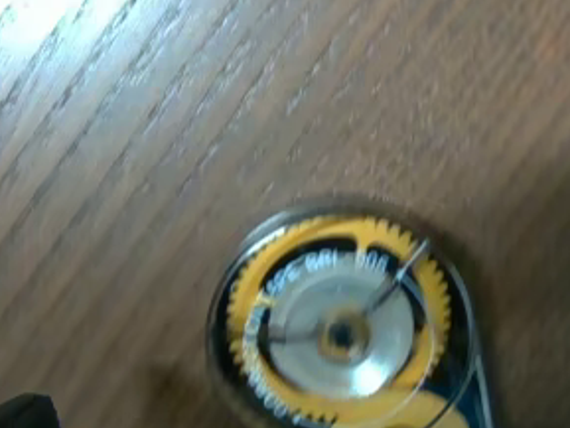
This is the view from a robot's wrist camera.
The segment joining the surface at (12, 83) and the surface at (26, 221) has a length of 0.025 m.
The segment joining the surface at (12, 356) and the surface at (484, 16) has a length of 0.109 m.
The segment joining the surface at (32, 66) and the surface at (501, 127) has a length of 0.086 m.
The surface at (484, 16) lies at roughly 0.113 m from the camera.
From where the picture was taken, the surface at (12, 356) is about 0.129 m away.
